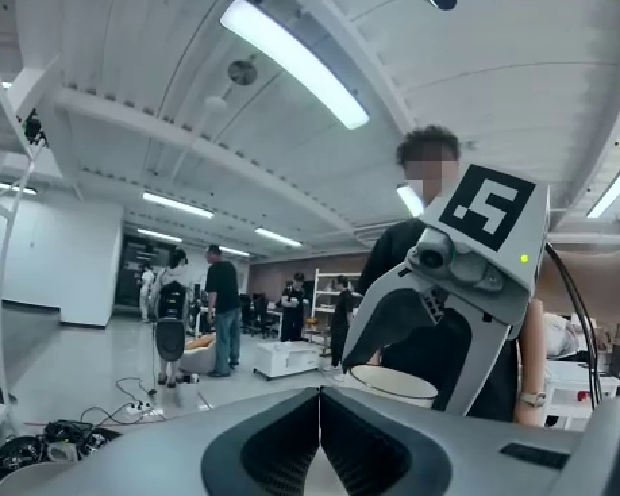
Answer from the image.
Input: I'm trying to figure out if point (432, 241) or point (215, 169) is closer to the camera. Which?
Output: point (432, 241)
Input: Find the distance between point (319, 254) and point (241, 377). Answer in m. Round it. Number only.
Output: 3.6
Input: Say the depth of point (241, 377). Answer in m. Round it. Number only.
Output: 2.4
Input: how far point (303, 137) from point (432, 241)
Answer in m. Round it. Number only.
Output: 2.5
Input: Work out whether point (349, 107) or point (280, 138) is the more distant one.
Output: point (280, 138)
Input: Can you tell me whether point (303, 137) or point (319, 254) is closer to the camera?
Output: point (303, 137)
